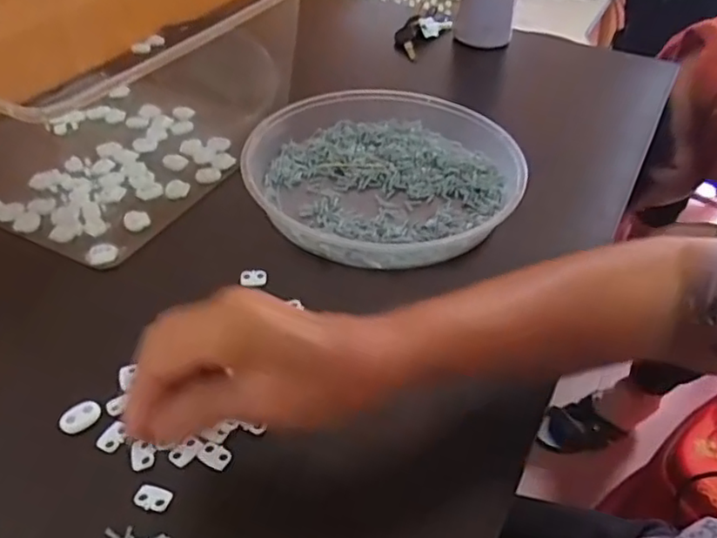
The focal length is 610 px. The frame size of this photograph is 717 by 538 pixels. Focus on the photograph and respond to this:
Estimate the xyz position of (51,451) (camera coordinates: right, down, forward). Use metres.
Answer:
(-0.175, 0.104, 0.350)

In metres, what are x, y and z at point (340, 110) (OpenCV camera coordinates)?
(-0.018, -0.157, 0.608)

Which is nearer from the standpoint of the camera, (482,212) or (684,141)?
(482,212)

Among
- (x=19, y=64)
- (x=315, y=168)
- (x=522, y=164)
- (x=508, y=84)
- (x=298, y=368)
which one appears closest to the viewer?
(x=298, y=368)

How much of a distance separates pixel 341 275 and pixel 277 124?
0.633ft

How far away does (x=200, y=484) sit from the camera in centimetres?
37.2

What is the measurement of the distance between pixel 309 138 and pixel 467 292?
1.038ft

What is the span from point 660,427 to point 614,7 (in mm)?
842

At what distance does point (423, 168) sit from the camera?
22.14 inches

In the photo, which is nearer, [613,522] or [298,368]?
[298,368]

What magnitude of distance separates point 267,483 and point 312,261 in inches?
6.62

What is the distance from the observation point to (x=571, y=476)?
1168mm

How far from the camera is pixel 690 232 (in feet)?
2.934

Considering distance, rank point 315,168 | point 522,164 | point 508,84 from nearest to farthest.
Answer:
1. point 522,164
2. point 315,168
3. point 508,84

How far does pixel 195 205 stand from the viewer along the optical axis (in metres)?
0.515

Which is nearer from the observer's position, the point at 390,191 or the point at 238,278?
the point at 238,278

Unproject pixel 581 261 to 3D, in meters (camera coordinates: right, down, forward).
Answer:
(0.130, -0.004, 0.358)

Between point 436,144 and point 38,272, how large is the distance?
0.361 meters

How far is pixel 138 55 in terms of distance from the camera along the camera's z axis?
760 millimetres

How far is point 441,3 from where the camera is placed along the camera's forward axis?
35.41 inches

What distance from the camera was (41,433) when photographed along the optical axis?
360mm

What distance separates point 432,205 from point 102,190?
0.285m

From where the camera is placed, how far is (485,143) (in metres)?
0.571
